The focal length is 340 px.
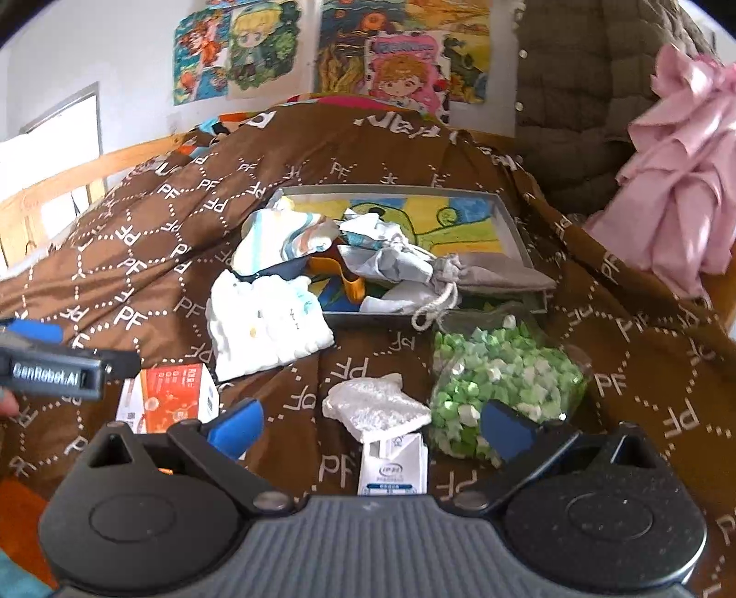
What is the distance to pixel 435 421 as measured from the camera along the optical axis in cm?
23.1

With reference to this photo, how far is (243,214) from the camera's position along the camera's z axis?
1.615 ft

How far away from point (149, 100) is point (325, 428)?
1453 mm

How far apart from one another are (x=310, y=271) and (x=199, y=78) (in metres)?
1.088

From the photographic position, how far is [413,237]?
0.483 m

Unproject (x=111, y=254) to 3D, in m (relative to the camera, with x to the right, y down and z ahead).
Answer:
(-0.360, -0.091, 0.363)

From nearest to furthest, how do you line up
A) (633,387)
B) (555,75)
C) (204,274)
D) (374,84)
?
(633,387), (204,274), (555,75), (374,84)

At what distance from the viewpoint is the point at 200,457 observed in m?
0.068

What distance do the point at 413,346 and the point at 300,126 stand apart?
51.2 centimetres

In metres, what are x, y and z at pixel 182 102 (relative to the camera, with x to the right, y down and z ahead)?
(-0.710, -0.814, 0.939)

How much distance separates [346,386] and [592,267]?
30.7cm

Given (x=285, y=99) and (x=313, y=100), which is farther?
(x=285, y=99)

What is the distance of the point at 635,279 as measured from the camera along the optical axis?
0.890 feet

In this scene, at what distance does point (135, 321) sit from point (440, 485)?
0.351 meters

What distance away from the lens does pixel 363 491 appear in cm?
18.7

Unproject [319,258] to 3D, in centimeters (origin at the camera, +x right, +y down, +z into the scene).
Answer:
(-6.3, -7.3, 40.0)

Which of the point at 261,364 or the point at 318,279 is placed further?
the point at 318,279

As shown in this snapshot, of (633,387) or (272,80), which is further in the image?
(272,80)

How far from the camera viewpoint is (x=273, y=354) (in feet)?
1.047

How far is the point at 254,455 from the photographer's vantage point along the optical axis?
9.49 inches

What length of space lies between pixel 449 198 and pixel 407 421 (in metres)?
0.415

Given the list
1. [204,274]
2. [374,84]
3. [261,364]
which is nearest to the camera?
[261,364]

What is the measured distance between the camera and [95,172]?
1.769 ft
